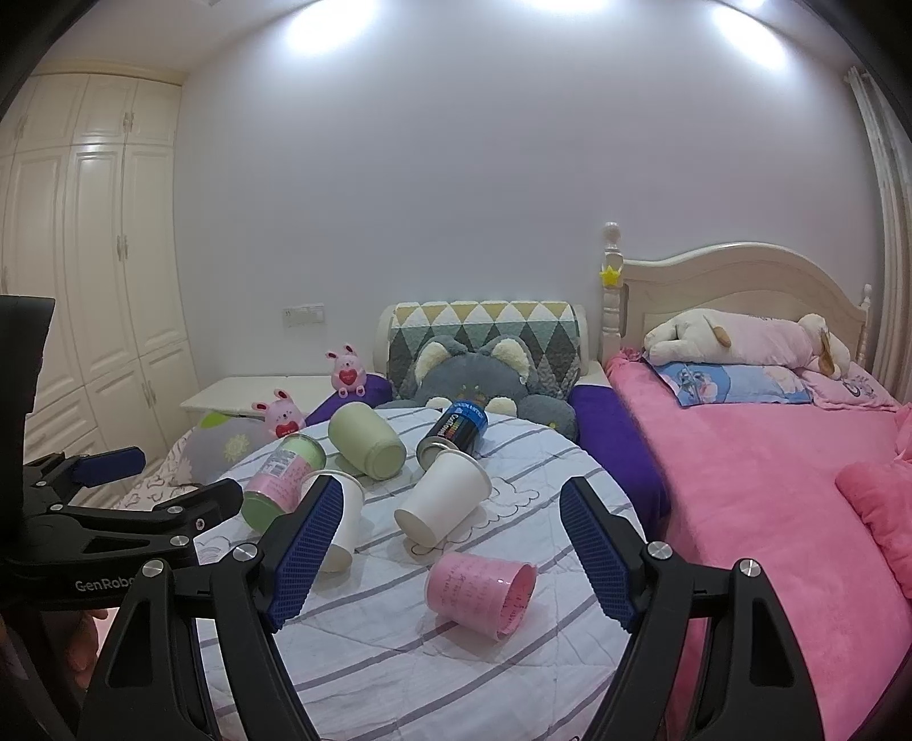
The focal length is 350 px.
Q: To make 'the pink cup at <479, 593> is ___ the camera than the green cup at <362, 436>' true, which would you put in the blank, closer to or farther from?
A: Closer to
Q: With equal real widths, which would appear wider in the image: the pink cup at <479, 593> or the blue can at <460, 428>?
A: The pink cup
